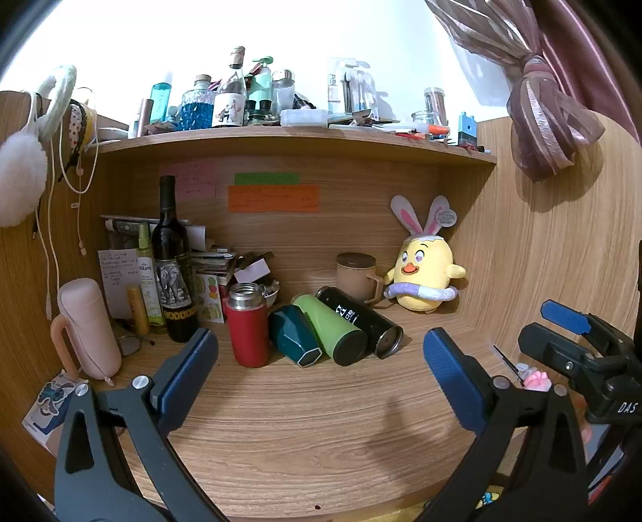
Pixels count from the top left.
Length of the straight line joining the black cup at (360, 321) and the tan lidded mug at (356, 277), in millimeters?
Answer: 137 mm
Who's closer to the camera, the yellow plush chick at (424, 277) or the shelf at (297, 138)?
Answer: the shelf
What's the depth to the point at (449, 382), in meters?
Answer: 0.080 m
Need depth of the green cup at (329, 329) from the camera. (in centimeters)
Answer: 38.0 cm
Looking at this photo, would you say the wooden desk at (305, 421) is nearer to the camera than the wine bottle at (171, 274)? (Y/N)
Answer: Y
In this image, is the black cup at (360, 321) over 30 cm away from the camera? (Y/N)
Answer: Y
